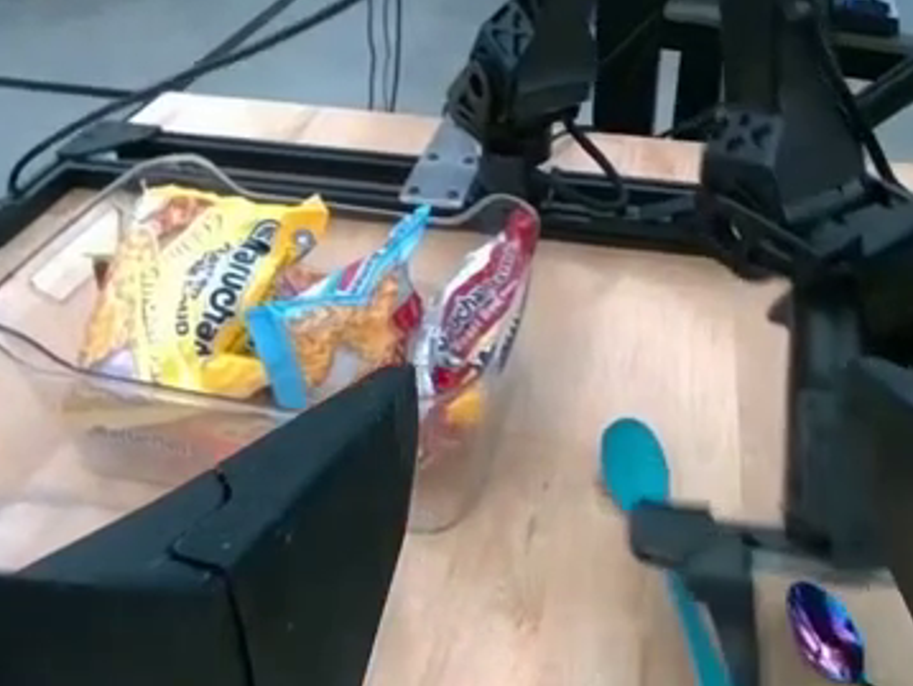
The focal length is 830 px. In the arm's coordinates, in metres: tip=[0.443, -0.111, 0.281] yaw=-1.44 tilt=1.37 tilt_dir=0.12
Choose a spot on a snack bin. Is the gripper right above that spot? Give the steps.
Snack bin: pixel (39, 302)
Where the gripper would land: below the image
Offset right in the image ≈ -0.255 m
Offset up in the image ≈ 0.250 m
Image right, in the arm's axes = (cos(yaw), sin(yaw)) = (cos(-1.44), sin(-1.44)) = (0.130, -0.991)
Image up, in the arm's axes = (-sin(yaw), cos(yaw)) = (0.991, 0.130)
Move = offset right · image right + offset up · image up = -0.255 · (0.130, -0.991) + 0.250 · (0.991, 0.130) = (0.215, 0.285) m
New position = tip + move = (0.443, -0.111) + (0.215, 0.285) = (0.658, 0.174) m
Length of the move = √(0.215² + 0.285²) = 0.357 m
Lined up (within 0.02 m)? 0.357 ≥ 0.02, so no
